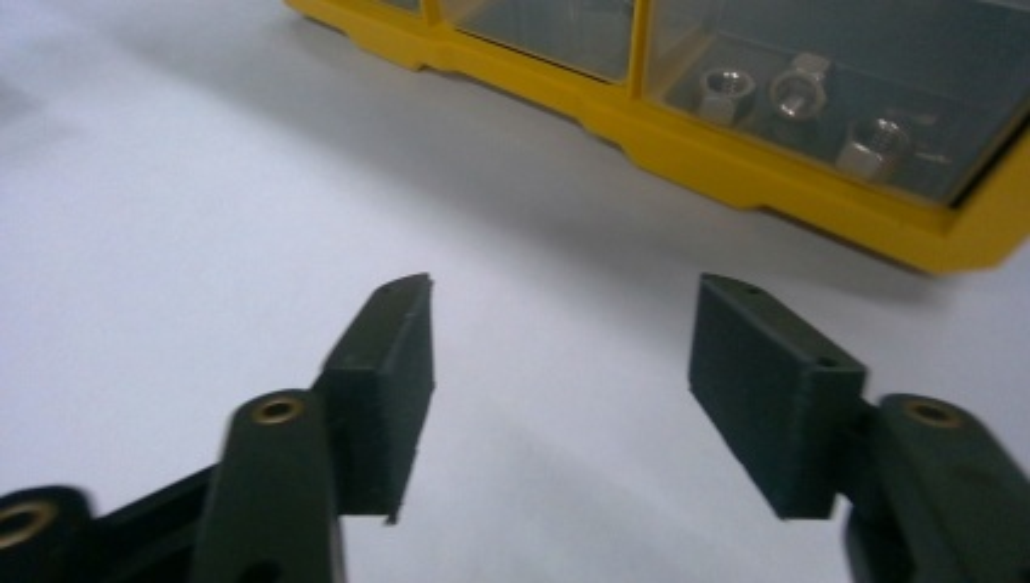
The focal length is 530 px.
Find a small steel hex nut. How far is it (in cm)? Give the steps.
Location: (727, 83)
Edges: (724, 125), (728, 69)
Size in pixels = sqrt((728 - 724)^2 + (125 - 69)^2) = 56 px
Physical size ≈ 2.0 cm
Distance = focal length * physical size / size in pixels = 530 * 2.0 / 56 = 18.9 cm
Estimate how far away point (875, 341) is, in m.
0.174
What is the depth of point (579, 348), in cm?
18.2
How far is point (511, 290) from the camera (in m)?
0.199
